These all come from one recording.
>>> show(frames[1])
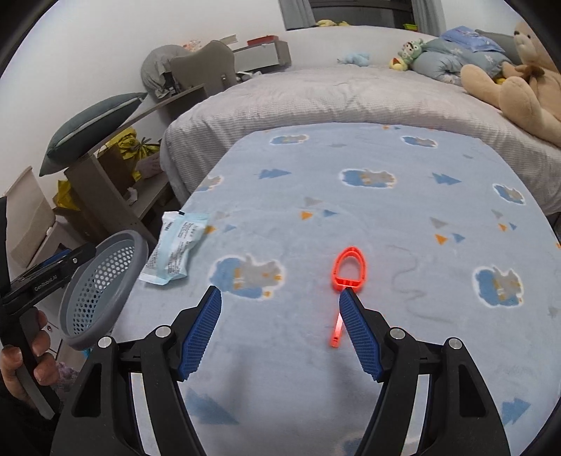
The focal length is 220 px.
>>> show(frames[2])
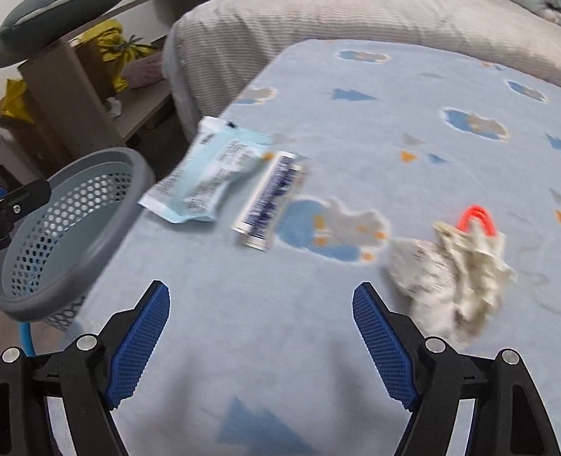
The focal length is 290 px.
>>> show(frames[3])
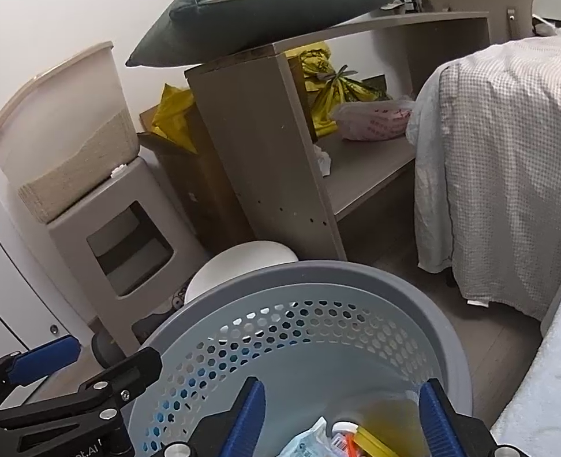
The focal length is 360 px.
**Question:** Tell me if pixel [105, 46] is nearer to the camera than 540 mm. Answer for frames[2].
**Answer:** Nope.

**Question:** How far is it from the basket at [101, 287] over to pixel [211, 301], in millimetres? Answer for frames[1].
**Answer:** 488 mm.

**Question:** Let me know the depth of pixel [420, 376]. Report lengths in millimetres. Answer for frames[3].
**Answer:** 234 mm.

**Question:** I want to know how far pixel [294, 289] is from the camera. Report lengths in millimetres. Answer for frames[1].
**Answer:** 207 mm.

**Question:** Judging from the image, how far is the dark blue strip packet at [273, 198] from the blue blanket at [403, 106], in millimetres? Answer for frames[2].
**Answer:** 207 mm.

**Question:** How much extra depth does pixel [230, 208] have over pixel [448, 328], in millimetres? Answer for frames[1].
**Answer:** 179 mm.

